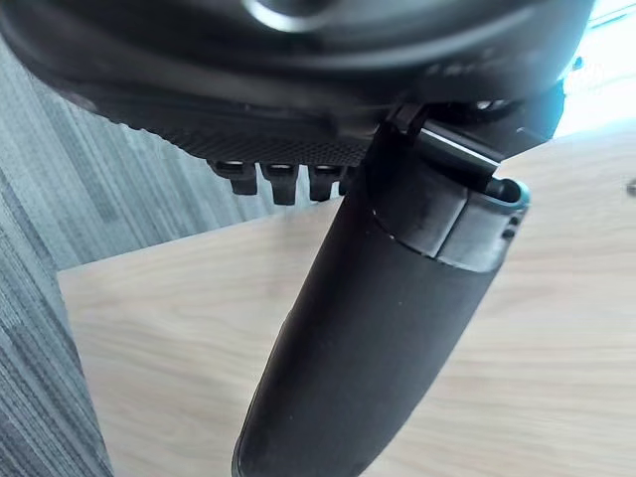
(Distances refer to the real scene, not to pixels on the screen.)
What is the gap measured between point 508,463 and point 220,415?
0.816 ft

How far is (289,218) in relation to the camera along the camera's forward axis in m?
0.201

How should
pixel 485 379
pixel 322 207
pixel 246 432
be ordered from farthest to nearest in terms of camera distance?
pixel 322 207
pixel 485 379
pixel 246 432

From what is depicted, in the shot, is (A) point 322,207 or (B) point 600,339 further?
(A) point 322,207

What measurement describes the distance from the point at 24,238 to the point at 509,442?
0.699 metres

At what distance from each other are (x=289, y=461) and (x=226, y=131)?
0.238 feet

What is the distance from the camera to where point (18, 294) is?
473 mm

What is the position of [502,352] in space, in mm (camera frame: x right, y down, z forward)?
(85, 48, 147)

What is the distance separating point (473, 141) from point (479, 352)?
0.135m

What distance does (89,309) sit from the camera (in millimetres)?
407

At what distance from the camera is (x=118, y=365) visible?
392 millimetres

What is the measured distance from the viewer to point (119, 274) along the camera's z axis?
1.128 ft

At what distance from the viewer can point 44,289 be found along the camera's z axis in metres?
0.502

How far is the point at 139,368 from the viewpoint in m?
0.363

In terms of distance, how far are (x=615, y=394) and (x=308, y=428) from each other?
0.480ft

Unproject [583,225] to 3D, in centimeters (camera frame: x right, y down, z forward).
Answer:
(10.4, -1.2, 12.1)

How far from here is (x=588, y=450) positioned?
13.6cm

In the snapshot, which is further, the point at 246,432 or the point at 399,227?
the point at 246,432

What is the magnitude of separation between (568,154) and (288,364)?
0.136 meters

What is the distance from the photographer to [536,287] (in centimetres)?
13.4

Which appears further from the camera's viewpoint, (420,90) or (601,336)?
(601,336)

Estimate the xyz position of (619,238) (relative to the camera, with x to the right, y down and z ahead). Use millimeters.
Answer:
(114, -6, 116)

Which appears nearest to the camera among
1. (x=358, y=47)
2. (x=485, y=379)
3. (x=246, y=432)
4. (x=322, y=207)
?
(x=358, y=47)
